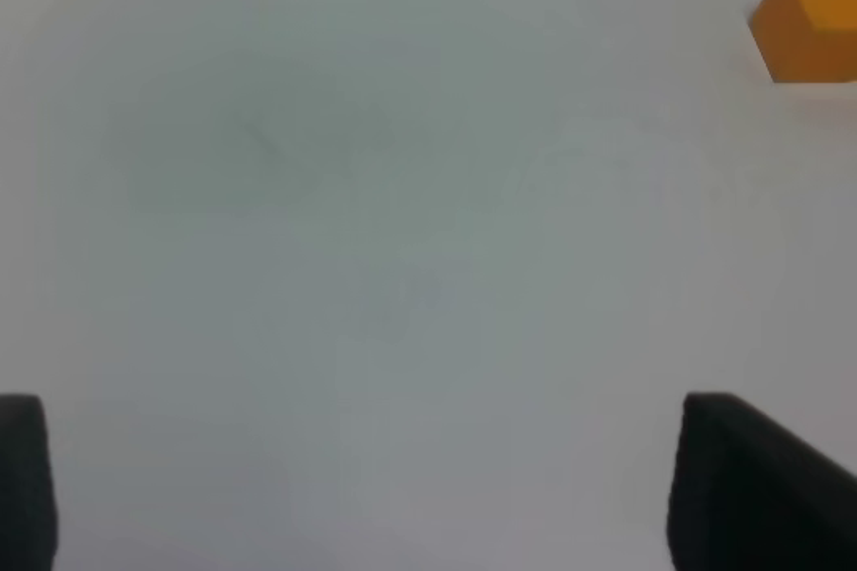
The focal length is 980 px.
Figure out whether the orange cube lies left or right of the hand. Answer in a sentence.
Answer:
That's right.
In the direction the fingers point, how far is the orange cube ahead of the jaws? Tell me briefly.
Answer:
322 mm or so.
